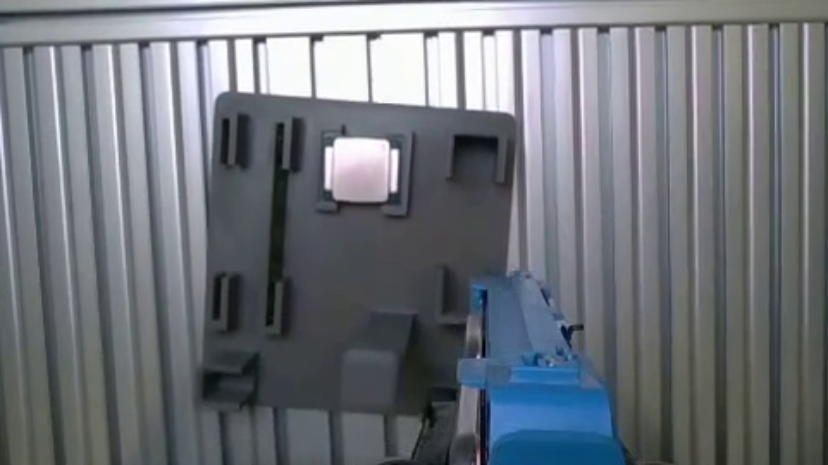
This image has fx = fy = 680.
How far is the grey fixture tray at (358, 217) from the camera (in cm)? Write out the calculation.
Physical span ≈ 20.5 cm
Edges: (208, 249), (504, 269)
Span in the image = √((504 − 208)² + (269 − 249)²) = 297 px
Depth = focal length × physical span ÷ span in the image = 680 × 20.5 ÷ 297 = 46.9 cm
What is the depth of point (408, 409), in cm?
47.3
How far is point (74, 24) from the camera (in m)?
0.461
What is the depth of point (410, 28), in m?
0.464
